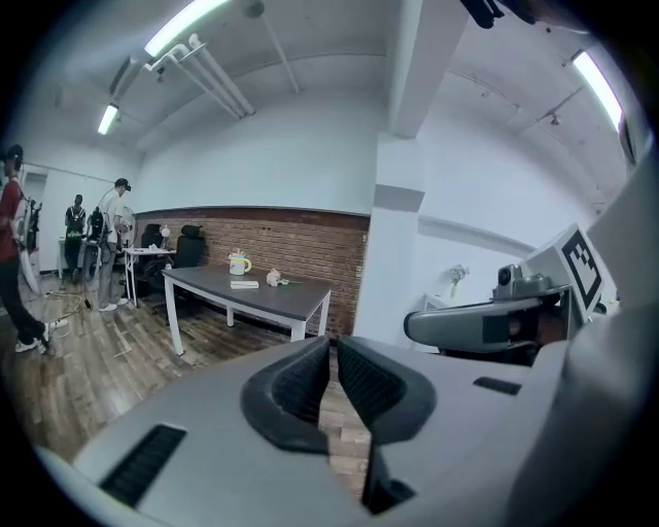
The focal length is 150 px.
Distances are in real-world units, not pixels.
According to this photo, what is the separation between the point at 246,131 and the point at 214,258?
1.723 m

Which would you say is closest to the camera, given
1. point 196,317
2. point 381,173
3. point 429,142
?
point 381,173

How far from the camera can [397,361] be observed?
2.56 inches

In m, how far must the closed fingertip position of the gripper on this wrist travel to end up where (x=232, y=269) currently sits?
1.282

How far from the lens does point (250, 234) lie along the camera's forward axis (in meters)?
1.674

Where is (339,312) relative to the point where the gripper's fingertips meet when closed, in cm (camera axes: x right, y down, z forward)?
(8.4, 46.8, 144.5)

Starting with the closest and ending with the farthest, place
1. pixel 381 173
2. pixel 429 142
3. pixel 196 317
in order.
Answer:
pixel 381 173 → pixel 429 142 → pixel 196 317

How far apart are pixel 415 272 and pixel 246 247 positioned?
1848 millimetres

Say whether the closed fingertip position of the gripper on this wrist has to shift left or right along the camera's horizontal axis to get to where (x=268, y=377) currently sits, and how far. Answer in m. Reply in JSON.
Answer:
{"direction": "left", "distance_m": 0.035}

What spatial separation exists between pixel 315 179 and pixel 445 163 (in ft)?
4.343

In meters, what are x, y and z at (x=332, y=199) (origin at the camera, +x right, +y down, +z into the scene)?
(0.016, -0.584, 1.383)

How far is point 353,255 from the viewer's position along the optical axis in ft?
4.943

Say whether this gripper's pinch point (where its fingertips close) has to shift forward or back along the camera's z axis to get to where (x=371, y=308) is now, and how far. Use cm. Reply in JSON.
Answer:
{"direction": "forward", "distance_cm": 119.3}

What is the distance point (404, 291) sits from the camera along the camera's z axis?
49.17 inches

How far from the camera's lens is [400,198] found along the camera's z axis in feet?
3.783

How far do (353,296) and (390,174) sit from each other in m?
1.157

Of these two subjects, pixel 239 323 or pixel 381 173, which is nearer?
pixel 381 173

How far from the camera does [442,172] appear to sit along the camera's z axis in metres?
1.203

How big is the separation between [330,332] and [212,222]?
6.717 ft

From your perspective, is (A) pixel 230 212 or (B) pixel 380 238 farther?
(A) pixel 230 212

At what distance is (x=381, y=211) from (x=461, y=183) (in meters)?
0.935

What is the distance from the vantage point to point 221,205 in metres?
1.586

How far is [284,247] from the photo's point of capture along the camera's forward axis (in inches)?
63.48

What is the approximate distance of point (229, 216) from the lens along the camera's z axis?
171.8 cm

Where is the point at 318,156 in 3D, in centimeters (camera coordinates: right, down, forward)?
(-11.7, -105.2, 138.0)

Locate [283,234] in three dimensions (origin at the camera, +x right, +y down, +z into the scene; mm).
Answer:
(-499, -297, 1609)

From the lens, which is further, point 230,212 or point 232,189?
point 230,212
